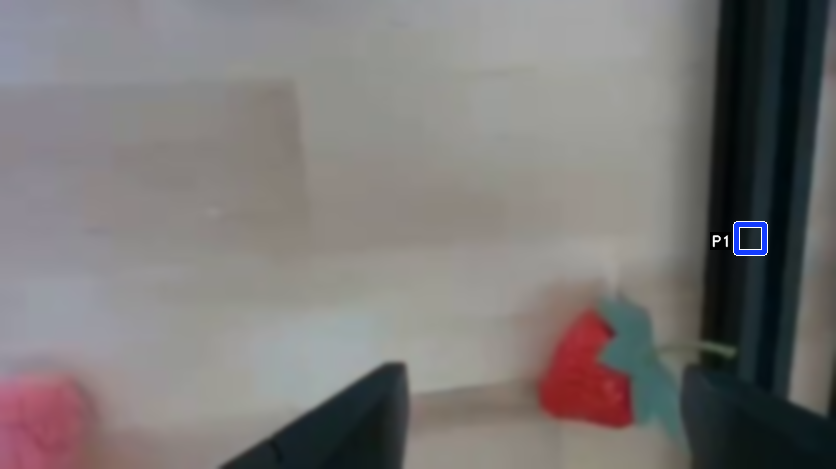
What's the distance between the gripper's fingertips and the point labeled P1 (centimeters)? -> 8.9 cm
